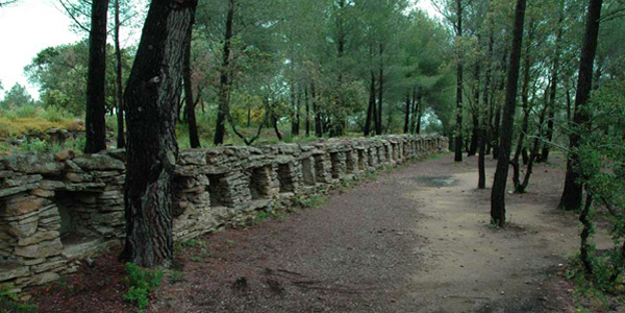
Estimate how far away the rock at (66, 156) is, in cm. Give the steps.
Opposite edges: (54, 158), (75, 153)
Real span ≈ 24.4 cm
Span in the image = √((75 − 54)² + (158 − 153)²) = 22 px
Focal length ≈ 380 px
Depth = focal length × real span / span in the image = 380 × 24.4 / 22 = 421.5 cm
